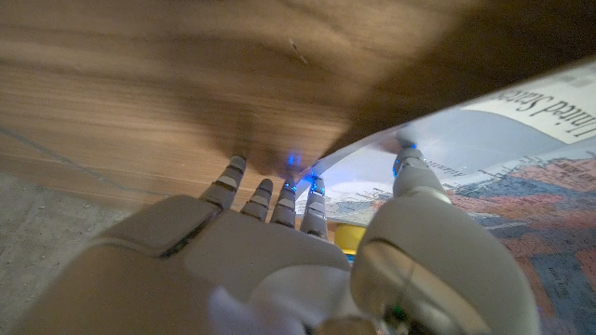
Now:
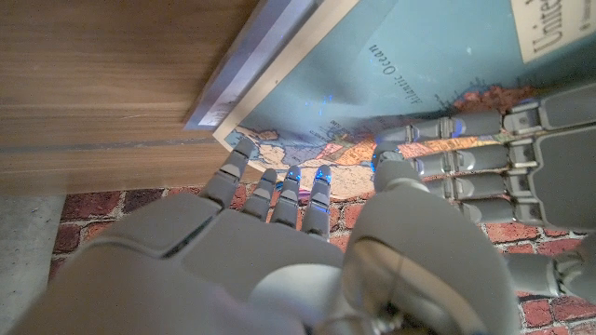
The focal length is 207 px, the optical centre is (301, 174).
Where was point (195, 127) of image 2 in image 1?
hidden
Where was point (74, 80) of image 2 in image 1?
[202, 173]
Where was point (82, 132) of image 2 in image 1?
[184, 191]
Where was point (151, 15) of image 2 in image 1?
[270, 160]
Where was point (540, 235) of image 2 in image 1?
out of view
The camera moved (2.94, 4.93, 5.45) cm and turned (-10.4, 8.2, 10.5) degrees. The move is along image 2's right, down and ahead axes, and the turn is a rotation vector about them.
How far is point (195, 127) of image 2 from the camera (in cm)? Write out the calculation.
Match in image 1: hidden, so can't triangulate
Depth ≈ 23.9 cm
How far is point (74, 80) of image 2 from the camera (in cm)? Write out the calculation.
Match in image 1: (202, 173)
Lens distortion: small, but non-square pixels can throw off triangulation
Depth ≈ 16.1 cm
